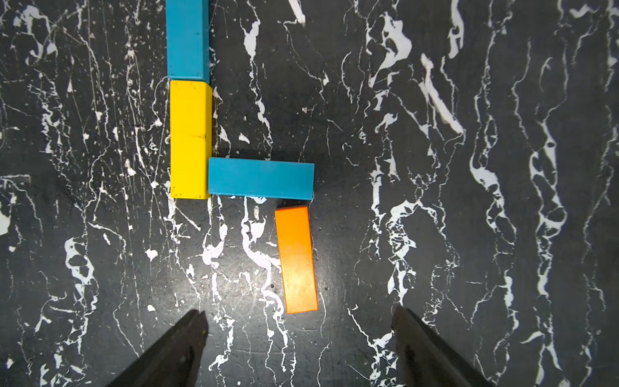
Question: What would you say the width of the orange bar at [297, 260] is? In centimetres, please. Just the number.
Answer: 2.9

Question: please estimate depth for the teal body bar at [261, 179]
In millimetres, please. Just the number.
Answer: 185

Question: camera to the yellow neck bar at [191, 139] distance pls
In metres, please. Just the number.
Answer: 0.181

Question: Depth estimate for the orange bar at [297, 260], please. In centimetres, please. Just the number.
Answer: 19.2

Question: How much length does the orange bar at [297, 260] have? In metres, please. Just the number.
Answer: 0.090

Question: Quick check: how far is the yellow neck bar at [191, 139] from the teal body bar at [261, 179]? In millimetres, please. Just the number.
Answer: 67

